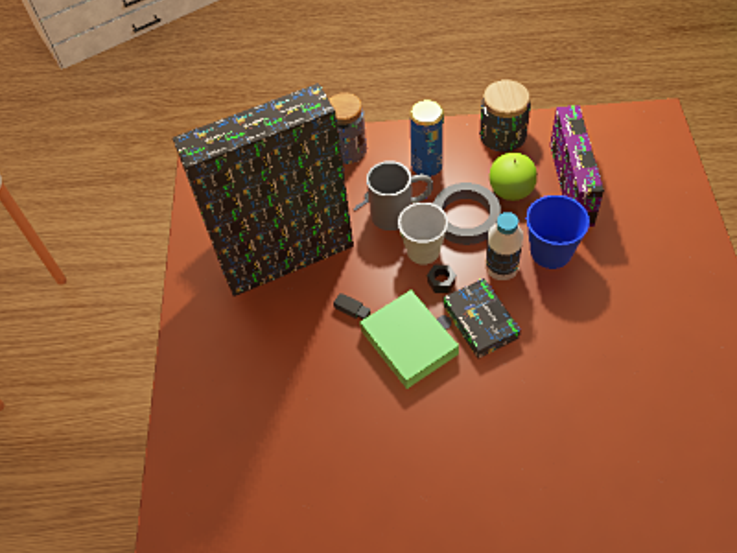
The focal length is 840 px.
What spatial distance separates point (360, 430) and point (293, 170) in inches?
14.42

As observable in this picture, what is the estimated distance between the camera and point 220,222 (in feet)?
3.733

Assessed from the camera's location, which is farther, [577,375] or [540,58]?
[540,58]

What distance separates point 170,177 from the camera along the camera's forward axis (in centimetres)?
251.0

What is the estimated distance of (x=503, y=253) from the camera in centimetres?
121.4

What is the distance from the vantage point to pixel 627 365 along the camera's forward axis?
3.894 feet

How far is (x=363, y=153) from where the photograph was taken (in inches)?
55.58

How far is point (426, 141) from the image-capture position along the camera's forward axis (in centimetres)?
131.1

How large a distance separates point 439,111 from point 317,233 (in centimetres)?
26.9

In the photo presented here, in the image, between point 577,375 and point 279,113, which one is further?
point 577,375

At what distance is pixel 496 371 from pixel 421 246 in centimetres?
21.2

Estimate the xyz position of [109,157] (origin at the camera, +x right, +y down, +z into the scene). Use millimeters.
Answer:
(-798, -366, 2569)

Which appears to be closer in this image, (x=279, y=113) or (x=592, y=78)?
(x=279, y=113)

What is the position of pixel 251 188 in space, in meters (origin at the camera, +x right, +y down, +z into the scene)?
(-0.156, -0.117, 1.113)

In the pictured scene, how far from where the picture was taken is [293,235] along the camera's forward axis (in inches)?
48.54

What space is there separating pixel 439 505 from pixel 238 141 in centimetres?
53.4

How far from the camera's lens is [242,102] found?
2662mm
